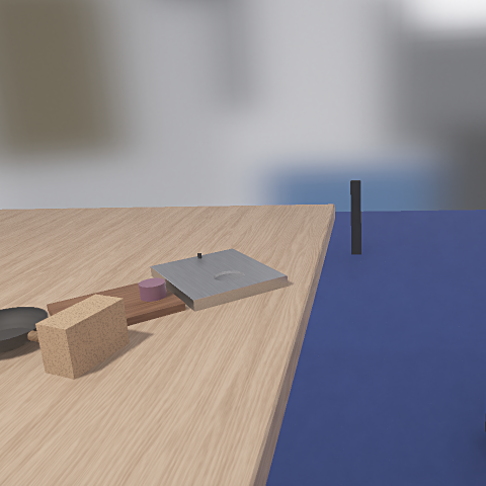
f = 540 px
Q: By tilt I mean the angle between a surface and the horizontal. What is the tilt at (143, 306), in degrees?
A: 1 degree
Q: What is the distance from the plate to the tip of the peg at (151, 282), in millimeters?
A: 16 millimetres
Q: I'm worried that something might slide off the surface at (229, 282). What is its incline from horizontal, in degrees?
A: 5 degrees
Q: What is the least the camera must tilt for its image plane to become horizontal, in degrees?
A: 74 degrees
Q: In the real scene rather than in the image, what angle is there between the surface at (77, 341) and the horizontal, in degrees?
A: 90 degrees
